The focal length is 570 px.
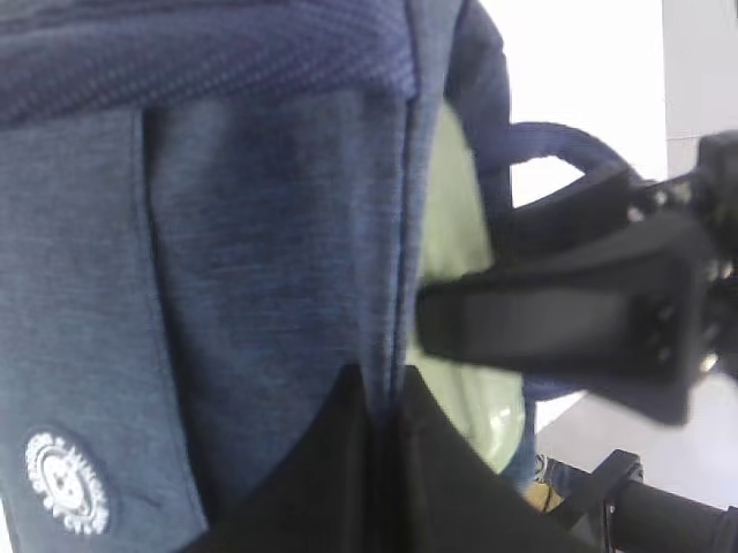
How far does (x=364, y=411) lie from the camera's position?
0.10m

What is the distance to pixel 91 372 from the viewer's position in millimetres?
121

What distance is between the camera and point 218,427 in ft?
0.39

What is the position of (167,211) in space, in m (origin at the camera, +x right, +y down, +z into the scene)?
(-0.039, -0.009, 0.111)

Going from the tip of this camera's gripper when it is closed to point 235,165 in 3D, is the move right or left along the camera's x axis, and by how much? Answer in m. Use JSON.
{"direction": "left", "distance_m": 0.027}

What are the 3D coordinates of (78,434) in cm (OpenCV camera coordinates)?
(-6.3, 3.9, 12.5)

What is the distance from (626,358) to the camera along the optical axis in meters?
0.14

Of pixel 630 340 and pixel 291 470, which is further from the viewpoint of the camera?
pixel 630 340

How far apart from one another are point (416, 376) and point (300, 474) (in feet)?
0.13

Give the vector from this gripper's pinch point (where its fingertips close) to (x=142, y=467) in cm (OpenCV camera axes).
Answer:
(-5.1, 1.3, 0.2)

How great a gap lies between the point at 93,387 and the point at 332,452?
6.5cm

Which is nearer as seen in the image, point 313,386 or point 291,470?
point 291,470

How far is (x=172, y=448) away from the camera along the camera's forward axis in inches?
4.72

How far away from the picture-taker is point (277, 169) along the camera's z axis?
0.346ft

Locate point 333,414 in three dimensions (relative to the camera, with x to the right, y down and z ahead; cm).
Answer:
(-0.6, 2.6, 9.4)

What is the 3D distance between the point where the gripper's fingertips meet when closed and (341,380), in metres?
0.01

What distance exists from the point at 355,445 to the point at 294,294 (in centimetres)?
3.4

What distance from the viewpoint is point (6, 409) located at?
0.420 feet

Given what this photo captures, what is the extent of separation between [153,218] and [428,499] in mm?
74

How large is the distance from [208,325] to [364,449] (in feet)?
0.14

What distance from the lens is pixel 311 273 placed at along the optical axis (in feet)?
0.36

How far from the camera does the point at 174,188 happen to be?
110mm

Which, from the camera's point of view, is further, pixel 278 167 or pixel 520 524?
pixel 278 167
